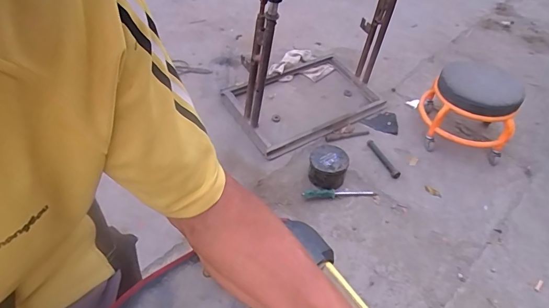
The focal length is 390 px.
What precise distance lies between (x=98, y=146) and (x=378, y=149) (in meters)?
1.152

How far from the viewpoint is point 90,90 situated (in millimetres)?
264

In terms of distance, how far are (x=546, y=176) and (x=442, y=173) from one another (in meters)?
0.344

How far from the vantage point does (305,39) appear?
1.698 m

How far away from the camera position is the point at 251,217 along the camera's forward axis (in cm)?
38.9

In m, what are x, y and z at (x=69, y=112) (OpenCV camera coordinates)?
(-0.139, -0.028, 0.262)

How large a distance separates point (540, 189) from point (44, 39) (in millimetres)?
1435

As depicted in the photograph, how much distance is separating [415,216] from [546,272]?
36.1cm

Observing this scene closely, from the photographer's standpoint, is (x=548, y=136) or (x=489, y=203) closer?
(x=489, y=203)

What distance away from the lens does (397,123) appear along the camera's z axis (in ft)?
4.670

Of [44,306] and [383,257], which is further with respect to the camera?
[383,257]

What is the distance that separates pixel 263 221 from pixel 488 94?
1143mm

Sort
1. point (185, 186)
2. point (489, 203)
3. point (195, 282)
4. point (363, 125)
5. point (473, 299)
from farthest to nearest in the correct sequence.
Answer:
1. point (363, 125)
2. point (489, 203)
3. point (473, 299)
4. point (195, 282)
5. point (185, 186)

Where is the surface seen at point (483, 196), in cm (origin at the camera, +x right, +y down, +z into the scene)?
(66.4, 13.3, 122.4)

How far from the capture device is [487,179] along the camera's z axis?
4.158 feet

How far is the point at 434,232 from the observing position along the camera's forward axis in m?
1.142

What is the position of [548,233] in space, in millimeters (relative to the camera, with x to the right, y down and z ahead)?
(806, 233, 1137)

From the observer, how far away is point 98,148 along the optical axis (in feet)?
0.954

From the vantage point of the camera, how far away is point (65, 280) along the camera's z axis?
0.426 m

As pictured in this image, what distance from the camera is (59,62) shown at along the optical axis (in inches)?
9.38

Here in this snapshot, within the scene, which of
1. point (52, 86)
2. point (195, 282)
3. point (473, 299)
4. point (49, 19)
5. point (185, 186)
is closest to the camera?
point (49, 19)

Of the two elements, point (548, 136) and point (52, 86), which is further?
point (548, 136)

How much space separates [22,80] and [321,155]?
103.3cm
